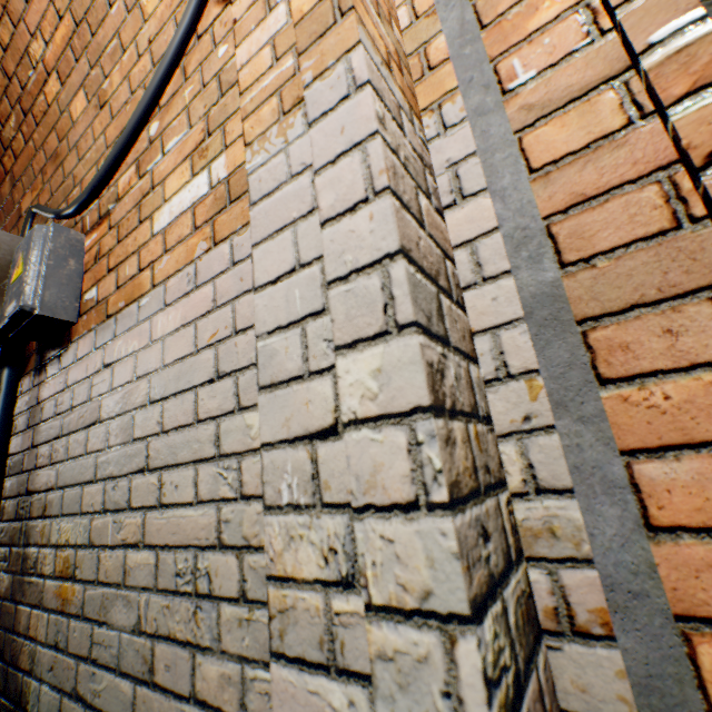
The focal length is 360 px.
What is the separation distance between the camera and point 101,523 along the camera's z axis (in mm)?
1056

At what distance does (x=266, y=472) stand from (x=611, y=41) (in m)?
0.93

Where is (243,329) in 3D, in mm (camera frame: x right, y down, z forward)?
(-266, -62, 838)

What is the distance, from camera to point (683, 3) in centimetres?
53

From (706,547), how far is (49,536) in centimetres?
175

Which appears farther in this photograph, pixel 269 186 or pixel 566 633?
pixel 269 186

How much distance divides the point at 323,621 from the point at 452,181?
2.53 feet

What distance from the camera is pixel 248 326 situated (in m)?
0.83

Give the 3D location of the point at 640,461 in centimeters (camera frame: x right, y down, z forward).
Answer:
(38, 14, 48)

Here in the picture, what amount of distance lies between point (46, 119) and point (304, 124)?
6.23 ft

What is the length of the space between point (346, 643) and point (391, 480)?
24 centimetres

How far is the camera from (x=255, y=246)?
2.28 feet

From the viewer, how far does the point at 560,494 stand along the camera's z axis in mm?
508

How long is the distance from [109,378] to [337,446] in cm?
106

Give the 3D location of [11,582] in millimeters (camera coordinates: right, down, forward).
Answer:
(-1318, 866, 1362)

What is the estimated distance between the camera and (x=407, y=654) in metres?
0.34

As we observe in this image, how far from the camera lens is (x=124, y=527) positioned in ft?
3.22

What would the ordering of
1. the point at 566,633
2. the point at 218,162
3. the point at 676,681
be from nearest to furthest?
the point at 676,681 → the point at 566,633 → the point at 218,162

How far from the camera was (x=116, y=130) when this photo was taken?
4.67 ft

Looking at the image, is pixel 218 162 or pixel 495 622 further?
pixel 218 162

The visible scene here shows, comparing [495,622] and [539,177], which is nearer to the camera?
[495,622]

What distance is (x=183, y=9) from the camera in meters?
1.18

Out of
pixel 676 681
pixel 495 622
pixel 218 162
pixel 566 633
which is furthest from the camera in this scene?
pixel 218 162
